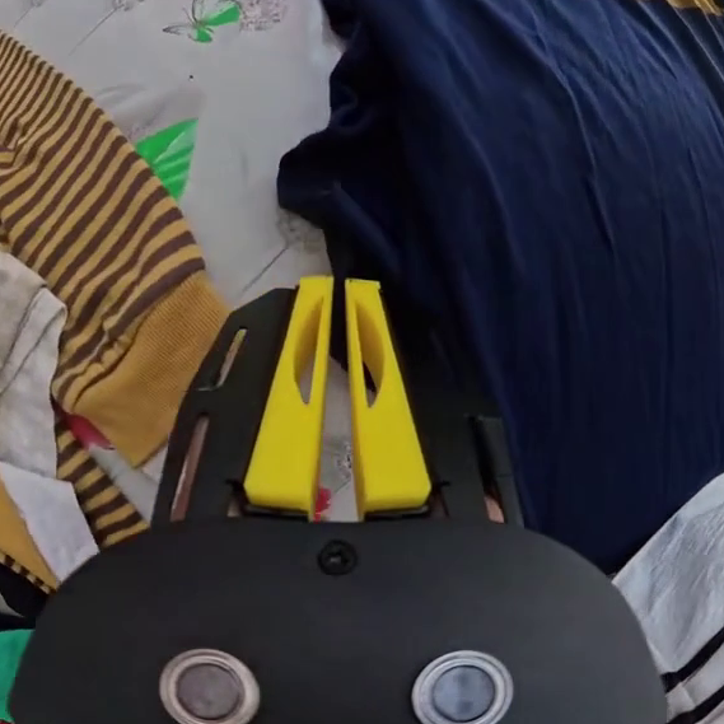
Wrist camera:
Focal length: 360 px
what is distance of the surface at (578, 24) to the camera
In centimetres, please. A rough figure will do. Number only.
15
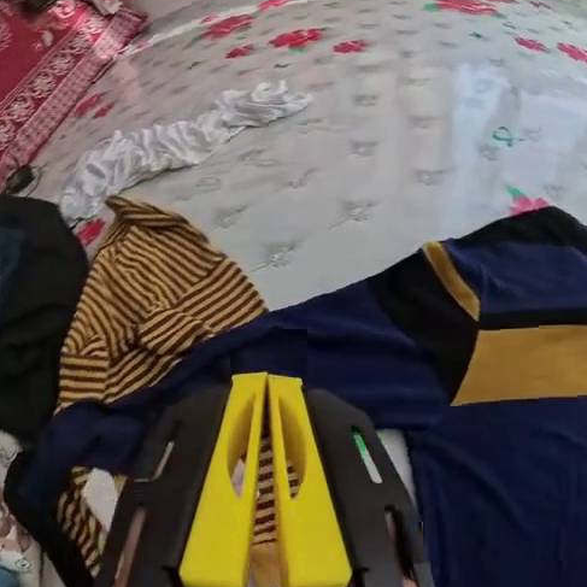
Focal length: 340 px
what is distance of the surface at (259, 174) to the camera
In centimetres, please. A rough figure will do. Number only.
56
